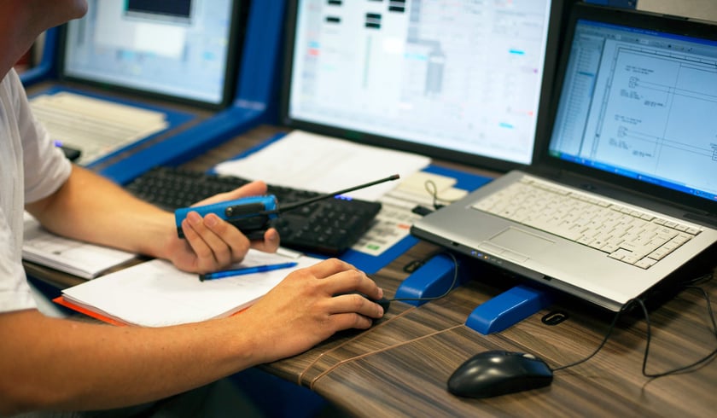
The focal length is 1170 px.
Determine the length of the black computer mouse at pixel [498, 374]. Give it in feet.
0.4 ft
wondering how long the blue ballpoint pen is
A) 0.3 ft
B) 0.5 ft
C) 0.6 ft
B) 0.5 ft
Is the width of the black computer mouse at pixel [498, 374] above 0.2 ft?
A) No
B) Yes
A) No
Give me the direct distance from the black computer keyboard at pixel [291, 226] to the black computer mouse at pixel [498, 374].
A) 1.6 ft
B) 1.0 ft
C) 2.7 ft
D) 4.5 ft
A) 1.6 ft
